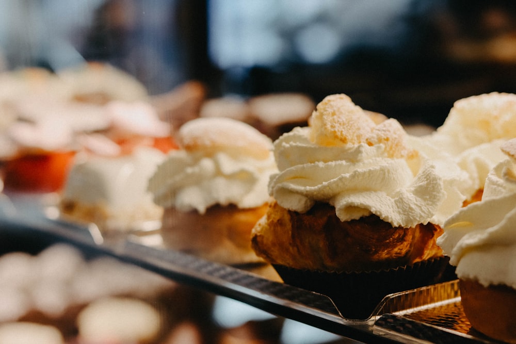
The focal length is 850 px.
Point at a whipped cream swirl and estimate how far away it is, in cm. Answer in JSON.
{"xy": [355, 180], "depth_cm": 32.3}
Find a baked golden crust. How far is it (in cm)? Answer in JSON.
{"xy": [339, 241], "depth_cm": 32.8}
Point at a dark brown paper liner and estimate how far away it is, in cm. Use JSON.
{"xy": [367, 284], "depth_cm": 32.7}
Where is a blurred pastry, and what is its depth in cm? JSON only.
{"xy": [214, 189], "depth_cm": 42.3}
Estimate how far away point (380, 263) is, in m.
0.33
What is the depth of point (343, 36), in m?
0.55
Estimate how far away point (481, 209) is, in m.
0.29
